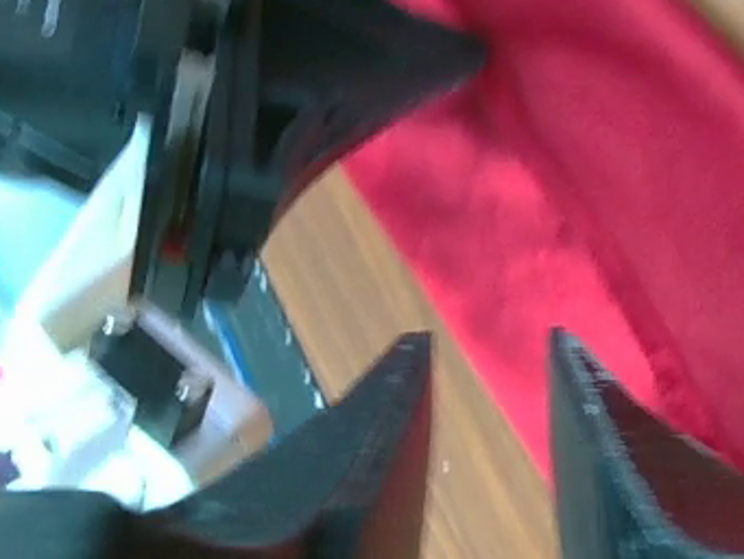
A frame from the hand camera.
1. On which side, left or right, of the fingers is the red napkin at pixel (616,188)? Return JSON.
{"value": "right"}
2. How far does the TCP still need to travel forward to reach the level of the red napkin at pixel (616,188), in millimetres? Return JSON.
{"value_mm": 95}
